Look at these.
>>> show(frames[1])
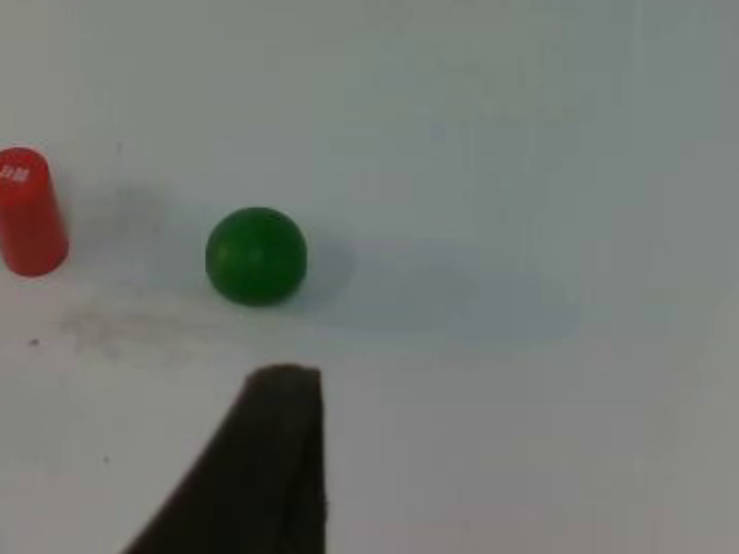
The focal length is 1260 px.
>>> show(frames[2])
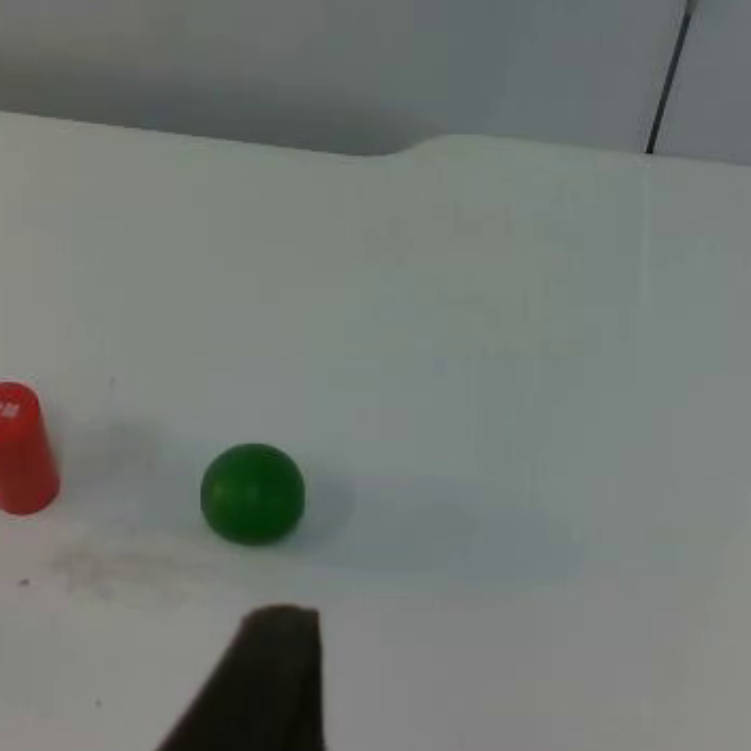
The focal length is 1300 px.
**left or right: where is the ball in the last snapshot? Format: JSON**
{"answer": "left"}

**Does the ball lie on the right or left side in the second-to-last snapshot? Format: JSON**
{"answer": "left"}

